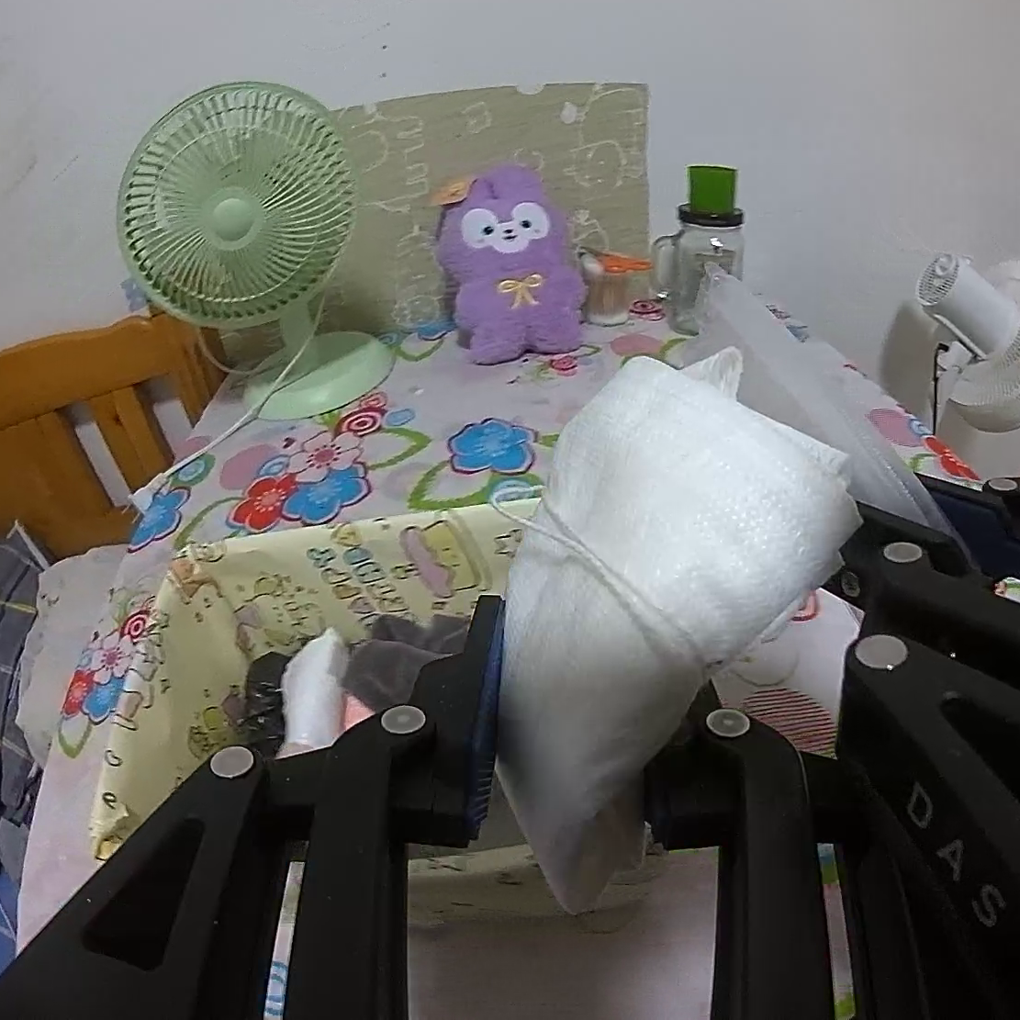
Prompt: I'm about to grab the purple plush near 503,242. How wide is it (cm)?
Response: Approximately 12.5 cm.

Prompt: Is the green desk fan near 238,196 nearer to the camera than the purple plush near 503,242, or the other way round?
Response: The green desk fan, it seems.

